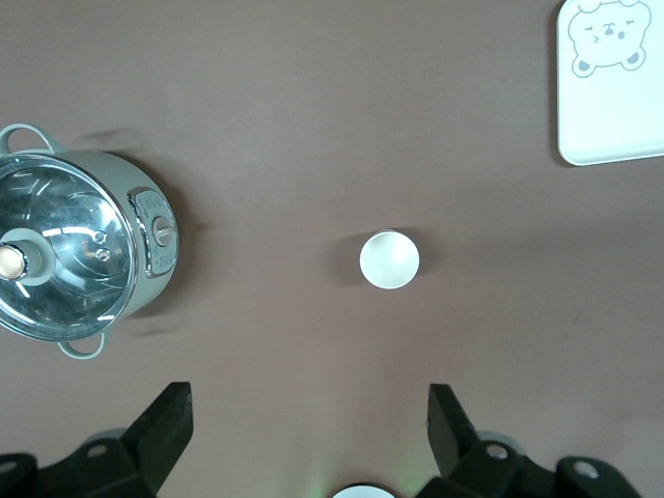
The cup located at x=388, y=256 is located 0.40 metres from the end effector's fingertips.
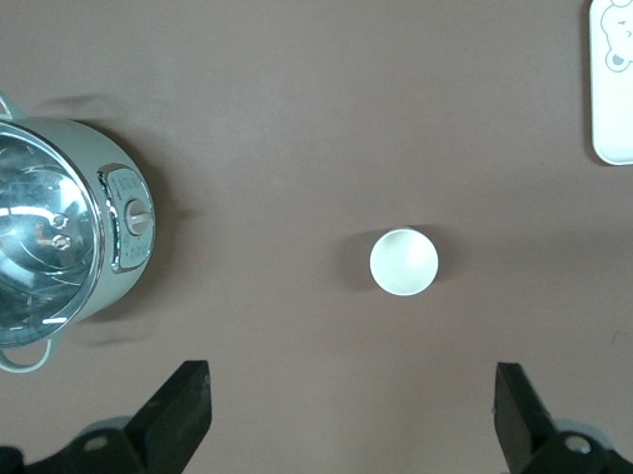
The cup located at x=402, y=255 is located 0.41 metres from the end effector's fingertips.
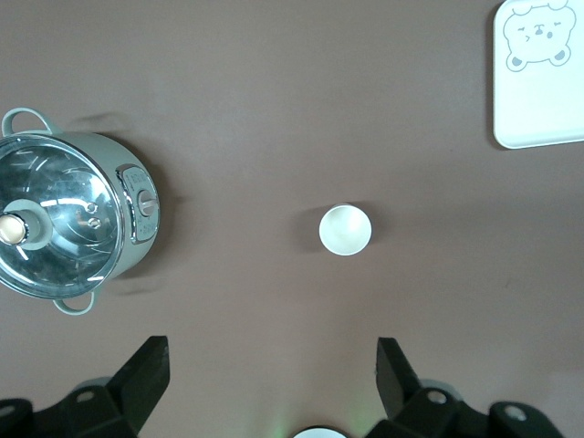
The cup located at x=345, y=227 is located 0.40 metres from the end effector's fingertips.
